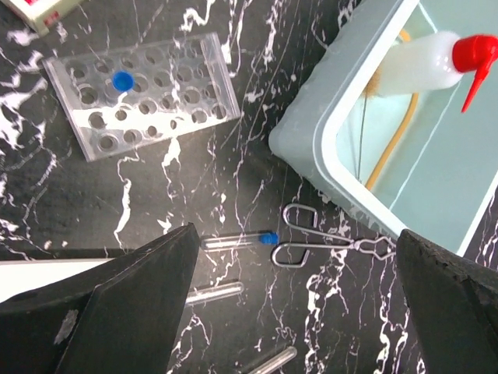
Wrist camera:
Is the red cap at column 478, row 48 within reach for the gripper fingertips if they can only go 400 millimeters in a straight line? Yep.
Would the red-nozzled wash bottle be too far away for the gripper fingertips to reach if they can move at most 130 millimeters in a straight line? Yep.
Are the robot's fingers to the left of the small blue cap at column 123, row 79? Nope.
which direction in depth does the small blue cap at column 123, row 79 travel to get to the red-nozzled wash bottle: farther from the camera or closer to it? Farther.
